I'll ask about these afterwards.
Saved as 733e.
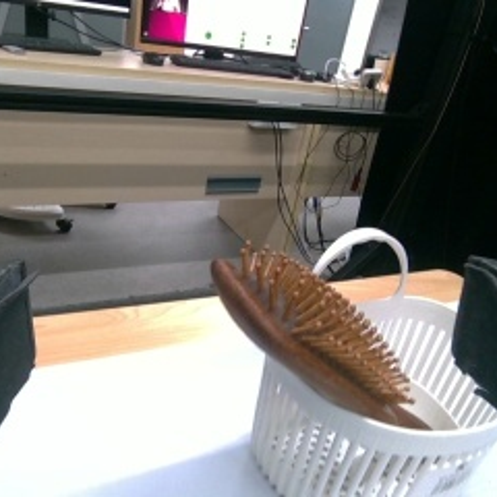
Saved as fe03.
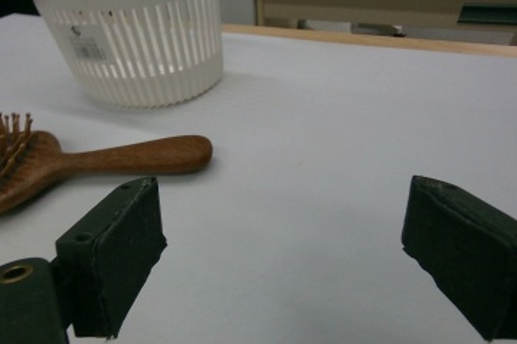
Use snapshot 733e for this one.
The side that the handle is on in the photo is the right.
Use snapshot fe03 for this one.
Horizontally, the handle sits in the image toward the left.
